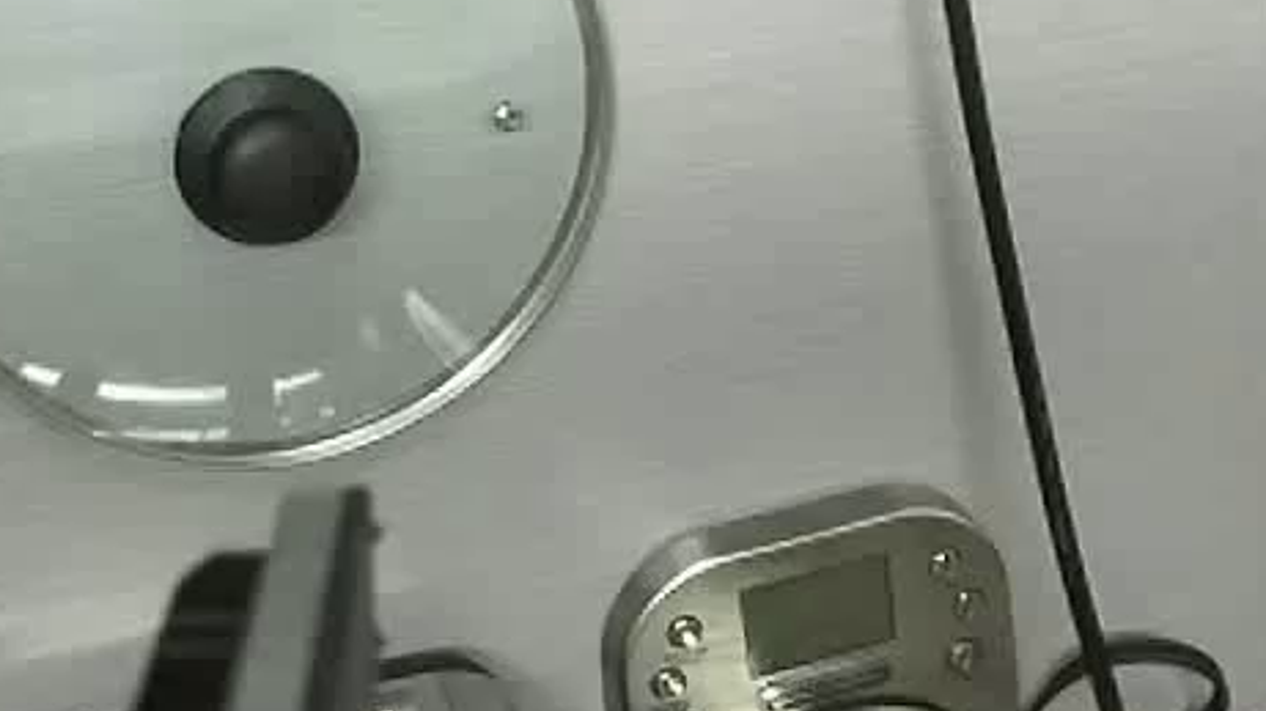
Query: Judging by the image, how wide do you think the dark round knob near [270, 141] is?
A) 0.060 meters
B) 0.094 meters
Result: A) 0.060 meters
